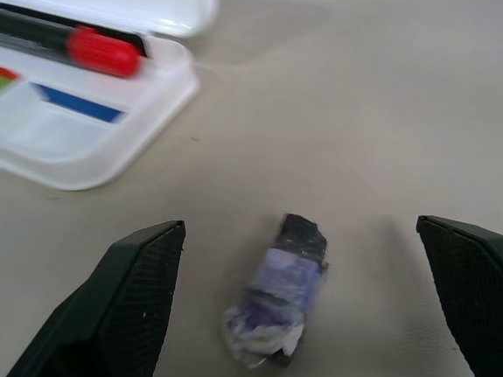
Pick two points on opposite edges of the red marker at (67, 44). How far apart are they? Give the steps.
Physical size: about 1.8 cm
Edge pixels: (63, 60), (72, 27)
Size in pixels = sqrt((72 - 63)^2 + (60 - 27)^2) = 34 px
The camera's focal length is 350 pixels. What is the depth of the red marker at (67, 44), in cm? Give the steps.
Depth = focal length * physical size / size in pixels = 350 * 1.8 / 34 = 18.5 cm
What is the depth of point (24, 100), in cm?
15.9
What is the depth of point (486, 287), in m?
0.070
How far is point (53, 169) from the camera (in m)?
0.130
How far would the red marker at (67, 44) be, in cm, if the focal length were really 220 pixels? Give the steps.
Depth = focal length * physical size / size in pixels = 220 * 1.8 / 34 = 11.6 cm
